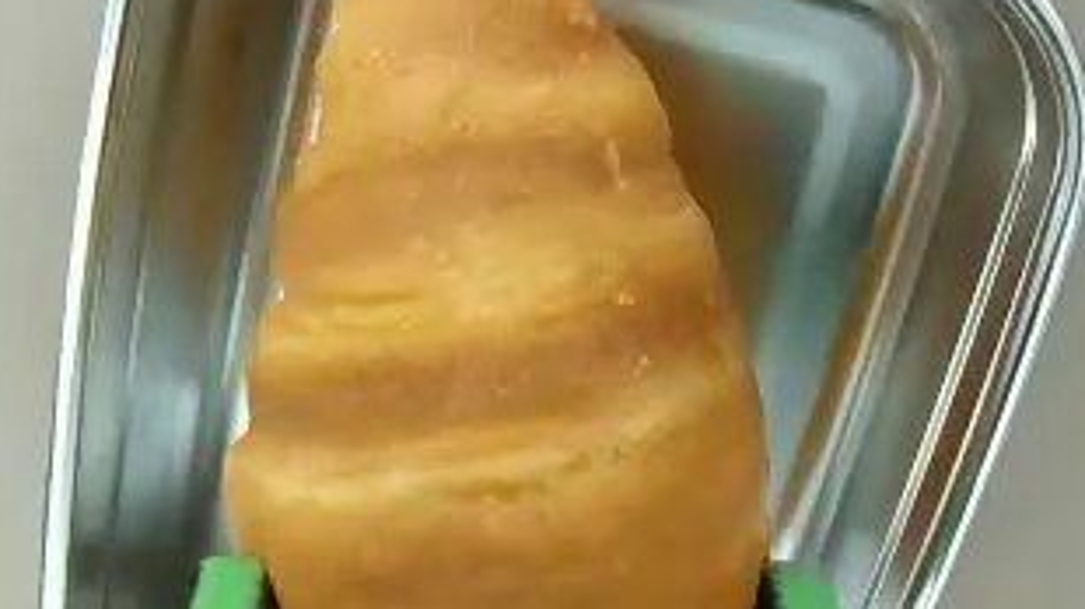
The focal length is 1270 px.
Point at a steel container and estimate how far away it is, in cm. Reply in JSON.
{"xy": [957, 110], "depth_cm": 19.8}
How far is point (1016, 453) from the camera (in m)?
0.215
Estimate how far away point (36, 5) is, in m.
0.224
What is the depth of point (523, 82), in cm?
11.9
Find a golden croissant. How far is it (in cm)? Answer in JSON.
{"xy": [505, 407], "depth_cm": 11.8}
